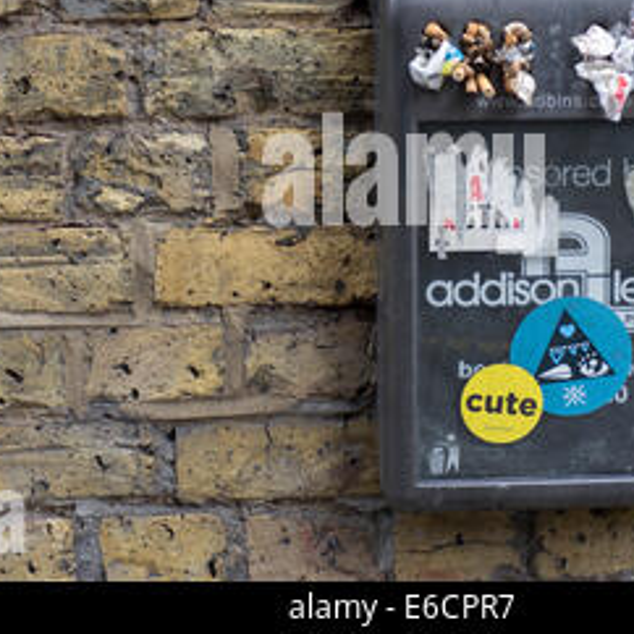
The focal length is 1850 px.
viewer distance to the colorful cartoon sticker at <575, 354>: 130cm
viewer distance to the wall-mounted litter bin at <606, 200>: 129cm
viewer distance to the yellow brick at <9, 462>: 137cm
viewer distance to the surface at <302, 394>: 138cm
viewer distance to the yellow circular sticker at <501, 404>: 130cm
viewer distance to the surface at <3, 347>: 136cm
